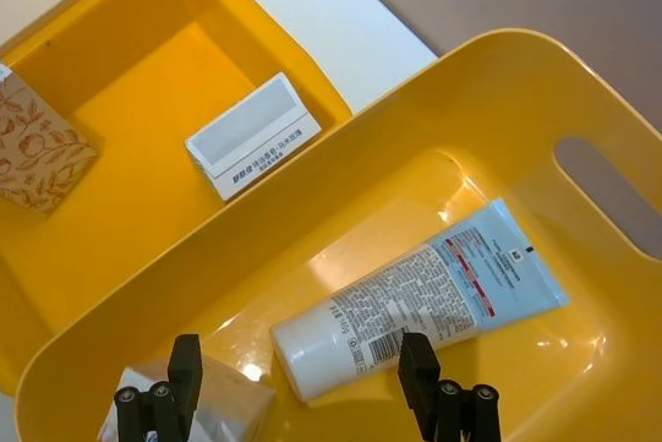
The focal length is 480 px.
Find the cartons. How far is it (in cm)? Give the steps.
Position in the image: (252, 151)
Endpoints: (204, 173), (302, 103)
Size in the image = sqrt((302 - 204)^2 + (173 - 103)^2) = 120 px
Real size: about 5.9 cm
Depth = focal length * real size / size in the image = 480 * 5.9 / 120 = 23.6 cm
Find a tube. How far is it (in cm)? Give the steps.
Position in the image: (417, 301)
Endpoints: (294, 387), (534, 250)
Size in the image = sqrt((534 - 294)^2 + (387 - 250)^2) = 276 px
Real size: about 16.1 cm
Depth = focal length * real size / size in the image = 480 * 16.1 / 276 = 28.0 cm
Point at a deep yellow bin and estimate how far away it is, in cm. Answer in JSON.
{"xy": [564, 70], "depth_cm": 22.0}
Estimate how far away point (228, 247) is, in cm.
24.9
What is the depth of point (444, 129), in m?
0.305
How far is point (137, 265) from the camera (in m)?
0.331
